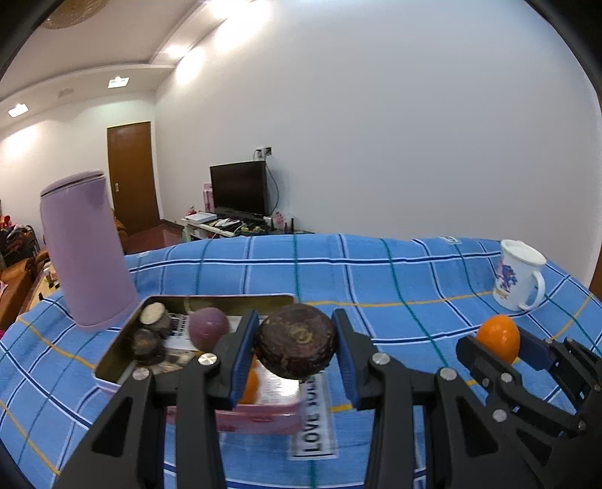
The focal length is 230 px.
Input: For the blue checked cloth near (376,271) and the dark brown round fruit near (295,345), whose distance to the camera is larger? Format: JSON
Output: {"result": "blue checked cloth"}
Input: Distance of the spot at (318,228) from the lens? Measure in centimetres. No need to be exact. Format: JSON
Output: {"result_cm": 166}
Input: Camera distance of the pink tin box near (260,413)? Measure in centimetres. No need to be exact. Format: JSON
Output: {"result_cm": 13}
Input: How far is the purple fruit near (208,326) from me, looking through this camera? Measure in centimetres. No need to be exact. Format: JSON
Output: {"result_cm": 21}
